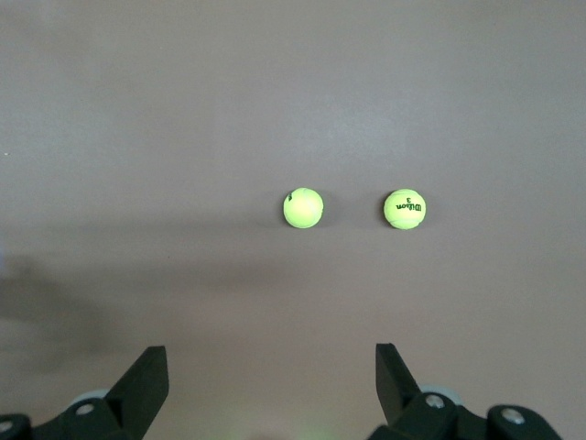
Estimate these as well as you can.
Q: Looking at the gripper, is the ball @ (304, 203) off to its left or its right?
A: Right.
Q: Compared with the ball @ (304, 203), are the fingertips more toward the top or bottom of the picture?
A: Bottom.
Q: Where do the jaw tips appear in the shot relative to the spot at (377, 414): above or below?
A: Above.
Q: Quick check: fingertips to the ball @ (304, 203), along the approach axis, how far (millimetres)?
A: 414 millimetres.
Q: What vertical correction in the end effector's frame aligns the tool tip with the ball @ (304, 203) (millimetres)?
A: Up by 40 millimetres.
